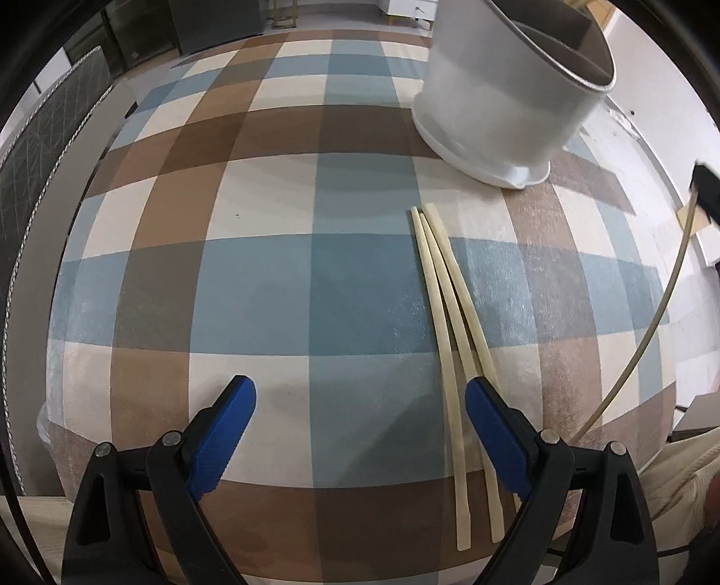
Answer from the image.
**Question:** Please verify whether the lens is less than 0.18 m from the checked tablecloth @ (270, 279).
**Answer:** yes

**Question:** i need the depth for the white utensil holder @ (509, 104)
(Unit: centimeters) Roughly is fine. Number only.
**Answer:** 9

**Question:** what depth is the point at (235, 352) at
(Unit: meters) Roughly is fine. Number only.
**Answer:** 0.12

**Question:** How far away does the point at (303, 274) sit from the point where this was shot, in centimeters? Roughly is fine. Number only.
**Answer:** 13

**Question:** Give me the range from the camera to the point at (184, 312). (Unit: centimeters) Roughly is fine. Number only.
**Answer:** 12

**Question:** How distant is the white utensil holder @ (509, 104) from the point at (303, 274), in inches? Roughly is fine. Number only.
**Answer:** 5

